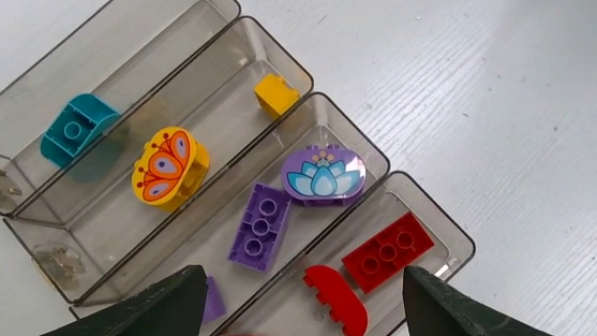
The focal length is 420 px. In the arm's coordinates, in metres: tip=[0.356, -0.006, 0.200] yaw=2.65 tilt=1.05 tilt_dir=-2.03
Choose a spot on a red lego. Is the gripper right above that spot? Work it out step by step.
Red lego: pixel (391, 250)
Spot straight below the gripper: (324, 285)
Error right in the picture ≈ 0.050 m
Error up in the picture ≈ 0.026 m
Picture right, in the arm's axes = (cos(yaw), sin(yaw)) = (cos(2.65), sin(2.65)) = (-0.882, 0.472)
Picture up, in the arm's axes = (-sin(yaw), cos(yaw)) = (-0.472, -0.882)
Move = error right × picture right + error up × picture up = 0.050 × (-0.882, 0.472) + 0.026 × (-0.472, -0.882) = (-0.056, 0.001) m
Target = tip + move = (0.356, -0.006) + (-0.056, 0.001) = (0.300, -0.005) m
Length of the move = √((-0.056)² + 0.001²) = 0.056 m
Lined up (within 0.02 m)? 0.056 ≥ 0.02, so no
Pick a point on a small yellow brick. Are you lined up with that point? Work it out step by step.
Small yellow brick: pixel (274, 95)
Spot straight below the gripper: (324, 285)
Error right in the picture ≈ -0.034 m
Error up in the picture ≈ 0.143 m
Picture right, in the arm's axes = (cos(yaw), sin(yaw)) = (cos(2.65), sin(2.65)) = (-0.882, 0.472)
Picture up, in the arm's axes = (-sin(yaw), cos(yaw)) = (-0.472, -0.882)
Move = error right × picture right + error up × picture up = -0.034 × (-0.882, 0.472) + 0.143 × (-0.472, -0.882) = (-0.038, -0.142) m
Target = tip + move = (0.356, -0.006) + (-0.038, -0.142) = (0.318, -0.148) m
Length of the move = √((-0.038)² + (-0.142)²) = 0.147 m
Lined up (within 0.02 m)? 0.147 ≥ 0.02, so no
